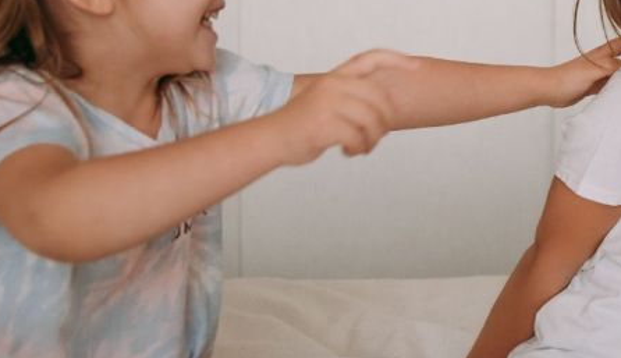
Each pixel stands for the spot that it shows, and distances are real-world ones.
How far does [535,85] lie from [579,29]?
4.74 feet

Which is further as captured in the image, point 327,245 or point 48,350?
point 327,245

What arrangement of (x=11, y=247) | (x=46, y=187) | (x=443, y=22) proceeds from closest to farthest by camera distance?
(x=46, y=187)
(x=11, y=247)
(x=443, y=22)

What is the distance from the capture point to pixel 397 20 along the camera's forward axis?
264 cm

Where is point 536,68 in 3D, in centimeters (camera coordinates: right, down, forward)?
(27, -13, 130)

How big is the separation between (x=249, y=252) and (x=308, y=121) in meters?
1.85

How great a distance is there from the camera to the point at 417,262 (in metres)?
2.68

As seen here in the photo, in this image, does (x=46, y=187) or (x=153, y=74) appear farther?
(x=153, y=74)

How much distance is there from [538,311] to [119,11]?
21.5 inches

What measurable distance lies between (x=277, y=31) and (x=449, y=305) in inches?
43.3

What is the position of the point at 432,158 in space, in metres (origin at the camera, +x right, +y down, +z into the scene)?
(0.29, -0.05, 2.66)

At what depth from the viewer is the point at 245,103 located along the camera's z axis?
124cm

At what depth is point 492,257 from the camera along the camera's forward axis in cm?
266

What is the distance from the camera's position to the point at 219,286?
1.22 m

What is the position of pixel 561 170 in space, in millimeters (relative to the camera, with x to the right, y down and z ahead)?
(268, -9, 1184)

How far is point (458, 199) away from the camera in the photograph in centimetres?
267

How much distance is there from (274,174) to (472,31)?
580mm

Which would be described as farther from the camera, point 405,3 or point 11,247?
point 405,3

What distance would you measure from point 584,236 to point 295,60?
4.98 ft

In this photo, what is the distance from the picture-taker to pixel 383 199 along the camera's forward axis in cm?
268

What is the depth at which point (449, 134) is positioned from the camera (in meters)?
2.65

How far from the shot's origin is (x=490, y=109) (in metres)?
1.28

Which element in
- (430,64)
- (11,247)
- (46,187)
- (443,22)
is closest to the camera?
(46,187)
